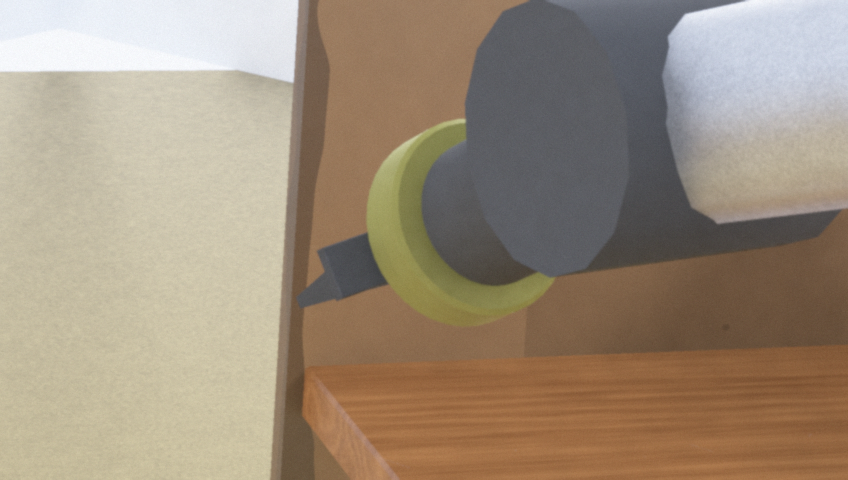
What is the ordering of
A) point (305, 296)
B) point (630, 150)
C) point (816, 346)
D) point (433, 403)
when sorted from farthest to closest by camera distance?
point (816, 346) → point (433, 403) → point (305, 296) → point (630, 150)

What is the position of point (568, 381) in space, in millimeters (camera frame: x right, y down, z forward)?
(78, 76, 1548)

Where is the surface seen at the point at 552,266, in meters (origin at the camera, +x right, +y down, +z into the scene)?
(0.046, 0.010, 1.037)

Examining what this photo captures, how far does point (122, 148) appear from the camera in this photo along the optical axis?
495.9 centimetres

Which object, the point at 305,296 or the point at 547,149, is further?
the point at 305,296

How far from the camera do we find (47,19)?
5753mm

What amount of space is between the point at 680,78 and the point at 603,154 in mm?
38

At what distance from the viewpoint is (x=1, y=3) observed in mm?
5625

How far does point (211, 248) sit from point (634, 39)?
3.457m

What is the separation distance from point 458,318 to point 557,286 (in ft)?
1.328

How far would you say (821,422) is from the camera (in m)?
1.514

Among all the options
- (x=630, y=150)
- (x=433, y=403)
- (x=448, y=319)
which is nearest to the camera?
(x=630, y=150)

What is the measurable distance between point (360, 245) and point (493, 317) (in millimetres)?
62

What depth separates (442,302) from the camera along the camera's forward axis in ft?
3.811

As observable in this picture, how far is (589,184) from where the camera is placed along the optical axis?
1013 millimetres

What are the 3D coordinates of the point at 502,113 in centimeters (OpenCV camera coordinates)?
(2.9, -4.6, 105.3)

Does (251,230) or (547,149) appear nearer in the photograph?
(547,149)

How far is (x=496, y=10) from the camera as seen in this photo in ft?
4.970

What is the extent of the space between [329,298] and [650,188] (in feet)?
0.919

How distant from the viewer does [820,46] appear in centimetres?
93.9

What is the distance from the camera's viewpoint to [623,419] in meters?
1.498

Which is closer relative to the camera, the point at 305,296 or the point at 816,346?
the point at 305,296

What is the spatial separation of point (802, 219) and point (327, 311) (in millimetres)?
515
